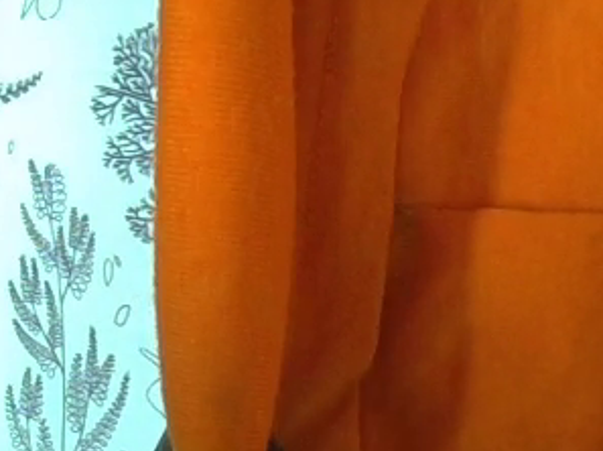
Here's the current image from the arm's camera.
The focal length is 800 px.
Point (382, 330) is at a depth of 14.3 centimeters.
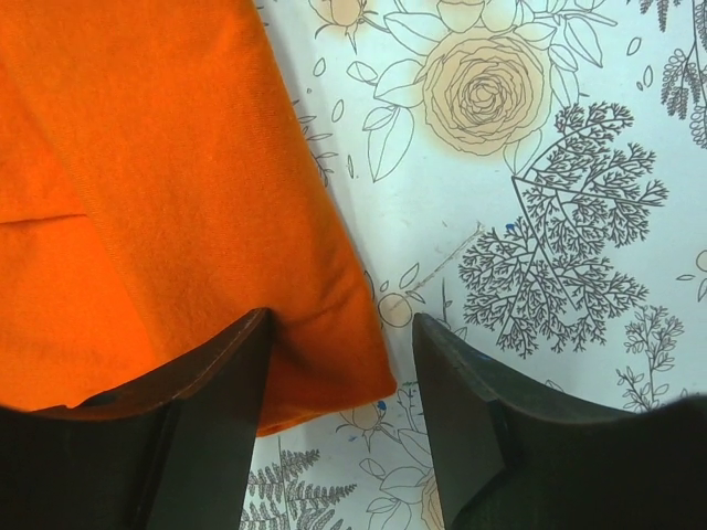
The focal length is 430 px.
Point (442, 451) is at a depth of 10.5 centimeters.
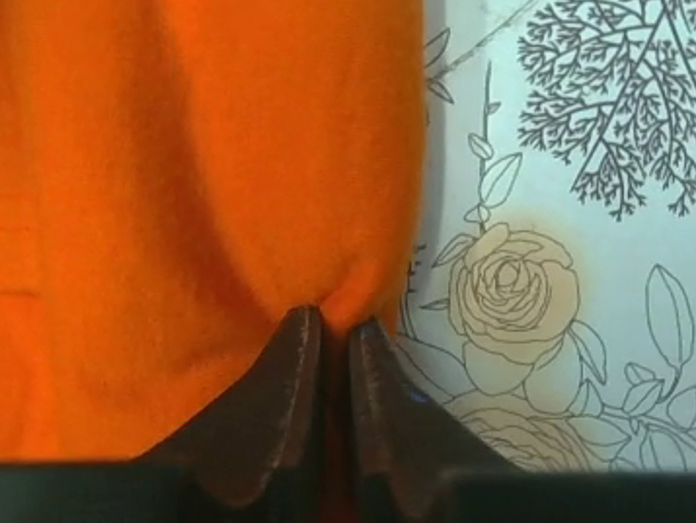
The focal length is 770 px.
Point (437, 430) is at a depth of 8.8 centimeters.
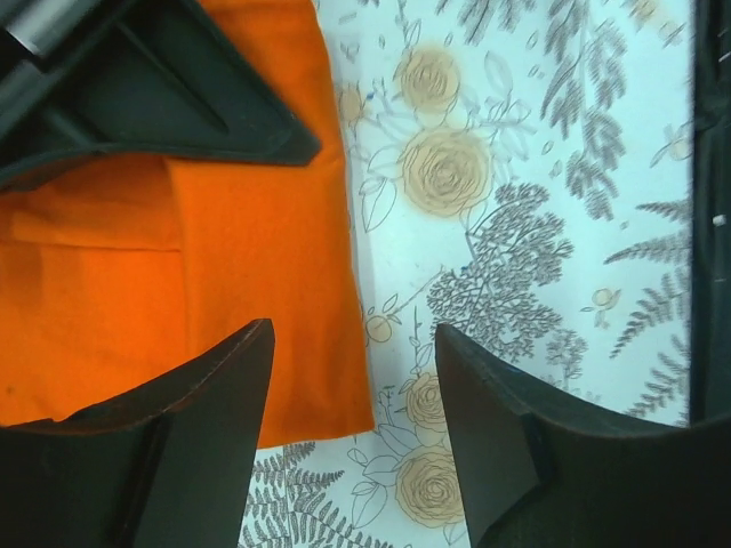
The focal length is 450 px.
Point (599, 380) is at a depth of 20.3 centimeters.
